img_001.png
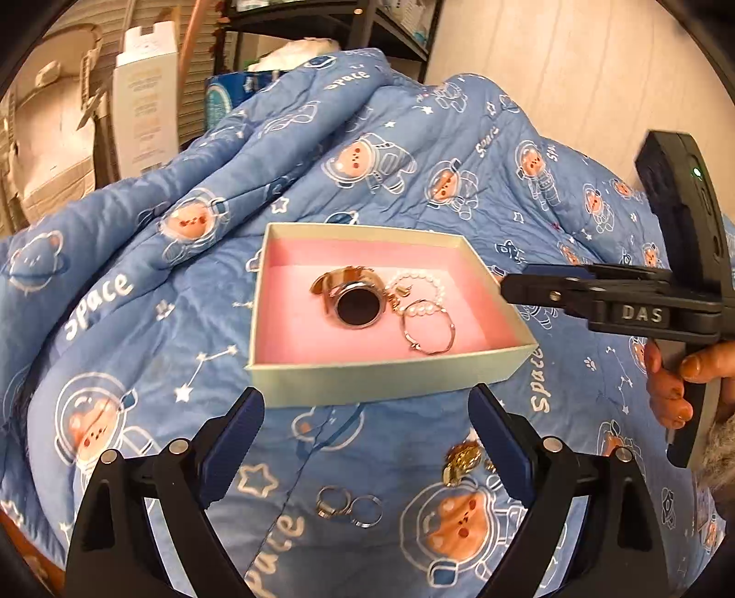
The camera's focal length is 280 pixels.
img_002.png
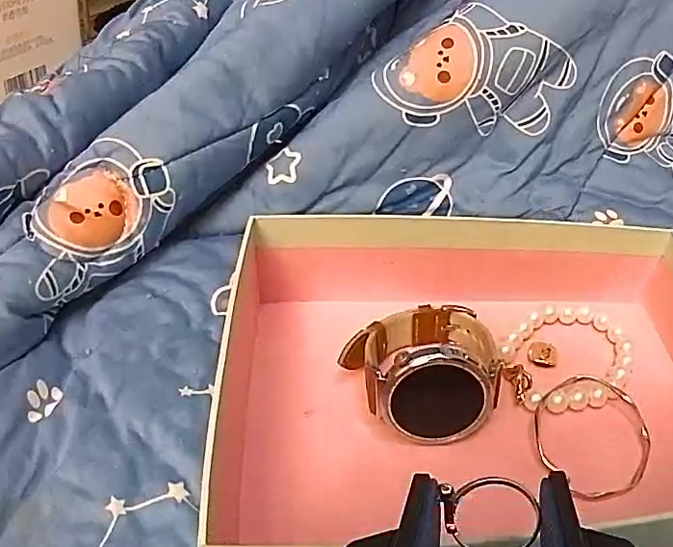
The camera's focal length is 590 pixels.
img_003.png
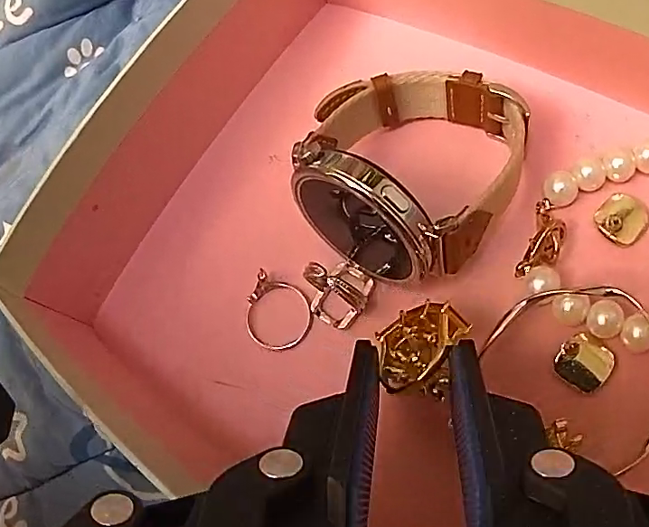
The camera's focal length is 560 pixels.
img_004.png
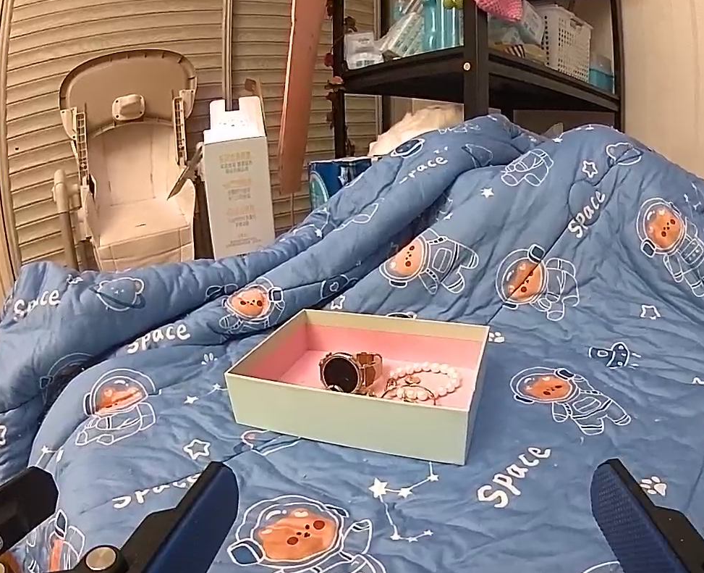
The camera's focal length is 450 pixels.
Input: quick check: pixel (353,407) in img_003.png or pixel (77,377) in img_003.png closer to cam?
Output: Pixel (353,407) in img_003.png
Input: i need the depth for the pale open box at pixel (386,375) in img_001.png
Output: 16.1 centimeters
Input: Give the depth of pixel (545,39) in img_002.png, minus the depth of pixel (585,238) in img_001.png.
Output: -14.1 centimeters
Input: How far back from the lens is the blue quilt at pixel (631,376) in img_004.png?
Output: 37.7 centimeters
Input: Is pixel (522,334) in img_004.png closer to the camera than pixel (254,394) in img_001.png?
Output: No
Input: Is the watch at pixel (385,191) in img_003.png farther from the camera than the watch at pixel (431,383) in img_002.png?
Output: No
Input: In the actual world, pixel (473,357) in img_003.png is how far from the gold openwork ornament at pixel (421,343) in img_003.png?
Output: 1.6 centimeters
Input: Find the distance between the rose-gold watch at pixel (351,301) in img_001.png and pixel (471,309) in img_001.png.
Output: 13.2 centimeters
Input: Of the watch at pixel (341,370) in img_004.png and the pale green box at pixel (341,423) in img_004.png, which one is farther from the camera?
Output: The watch
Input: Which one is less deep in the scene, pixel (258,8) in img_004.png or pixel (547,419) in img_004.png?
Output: Pixel (547,419) in img_004.png
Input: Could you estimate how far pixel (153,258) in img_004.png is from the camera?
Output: 128.7 centimeters
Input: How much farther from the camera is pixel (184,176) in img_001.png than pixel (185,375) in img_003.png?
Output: 6.3 centimeters
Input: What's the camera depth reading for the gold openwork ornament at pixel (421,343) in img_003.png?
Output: 12.6 centimeters
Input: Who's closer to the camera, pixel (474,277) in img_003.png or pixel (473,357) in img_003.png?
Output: Pixel (473,357) in img_003.png
